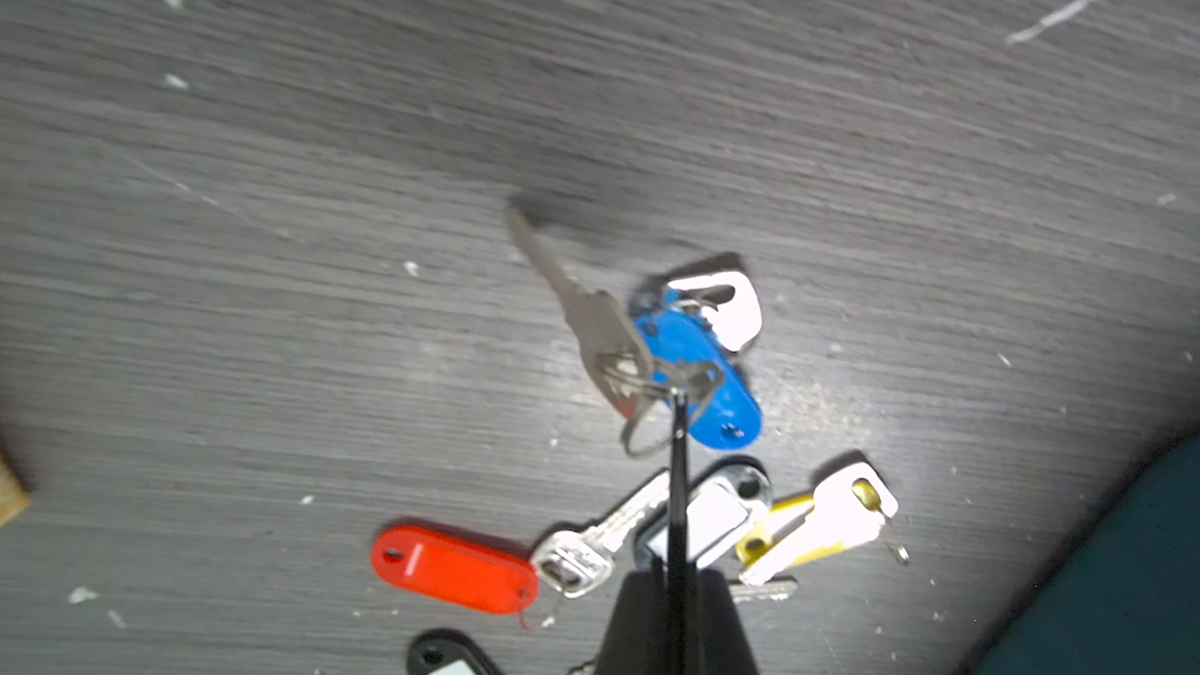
- longest dimension the red-tagged key
Report lengths in millimetres.
- 49 millimetres.
